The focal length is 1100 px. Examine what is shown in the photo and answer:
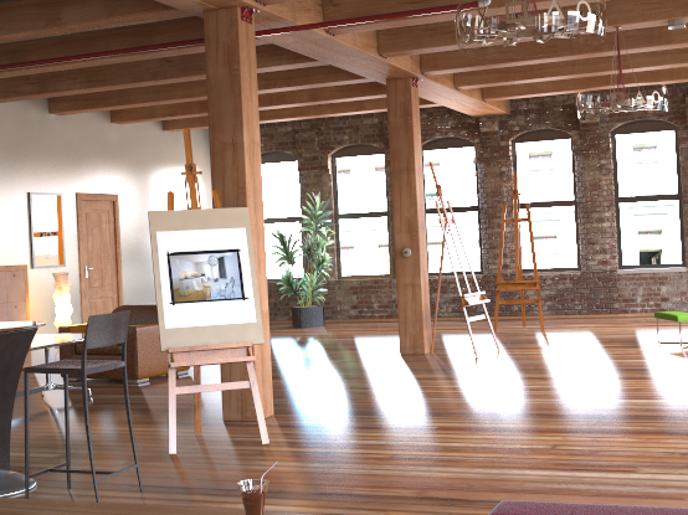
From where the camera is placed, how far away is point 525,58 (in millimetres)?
11764

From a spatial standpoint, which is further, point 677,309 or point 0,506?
point 677,309

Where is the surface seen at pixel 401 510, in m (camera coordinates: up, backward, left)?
(-1.20, -5.30, -0.27)

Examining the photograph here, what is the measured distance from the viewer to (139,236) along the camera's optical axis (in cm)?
1589

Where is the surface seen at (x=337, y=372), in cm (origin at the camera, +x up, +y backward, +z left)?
(-114, -1093, 7)

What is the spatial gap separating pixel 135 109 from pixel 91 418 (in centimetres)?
735

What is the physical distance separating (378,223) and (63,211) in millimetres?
5474

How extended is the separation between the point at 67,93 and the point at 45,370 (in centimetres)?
721

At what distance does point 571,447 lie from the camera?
6.68 metres

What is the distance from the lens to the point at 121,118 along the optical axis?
15203mm

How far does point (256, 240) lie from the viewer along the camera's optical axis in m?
8.23

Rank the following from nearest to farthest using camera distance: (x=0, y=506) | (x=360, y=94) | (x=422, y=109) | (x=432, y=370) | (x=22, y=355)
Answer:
(x=0, y=506)
(x=22, y=355)
(x=432, y=370)
(x=360, y=94)
(x=422, y=109)

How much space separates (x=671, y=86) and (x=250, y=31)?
9335 millimetres

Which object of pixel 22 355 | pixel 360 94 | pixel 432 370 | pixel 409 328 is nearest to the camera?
pixel 22 355

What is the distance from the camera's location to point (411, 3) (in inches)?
360

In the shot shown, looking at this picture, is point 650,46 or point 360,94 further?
point 360,94

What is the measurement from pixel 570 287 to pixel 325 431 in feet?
31.4

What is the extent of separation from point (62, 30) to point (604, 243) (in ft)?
32.2

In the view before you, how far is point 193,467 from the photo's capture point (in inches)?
258

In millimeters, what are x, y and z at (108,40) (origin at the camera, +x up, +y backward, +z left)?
(2038, -10167, 2207)

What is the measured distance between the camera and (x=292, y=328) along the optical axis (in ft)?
55.7

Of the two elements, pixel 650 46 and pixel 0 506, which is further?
pixel 650 46

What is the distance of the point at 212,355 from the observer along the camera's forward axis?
7217mm
